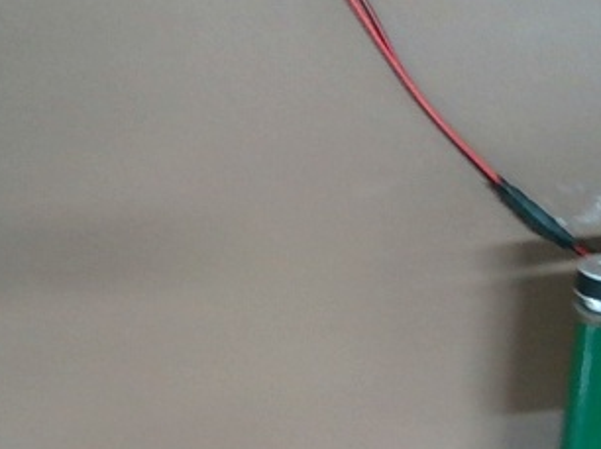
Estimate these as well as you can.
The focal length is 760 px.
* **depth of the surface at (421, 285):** 42.8cm
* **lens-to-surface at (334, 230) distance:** 41.1cm
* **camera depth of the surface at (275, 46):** 37.3cm
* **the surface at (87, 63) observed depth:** 36.5cm
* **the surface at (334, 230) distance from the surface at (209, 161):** 7.6cm
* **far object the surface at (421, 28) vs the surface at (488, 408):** the surface at (488, 408)
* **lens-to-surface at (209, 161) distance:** 38.9cm
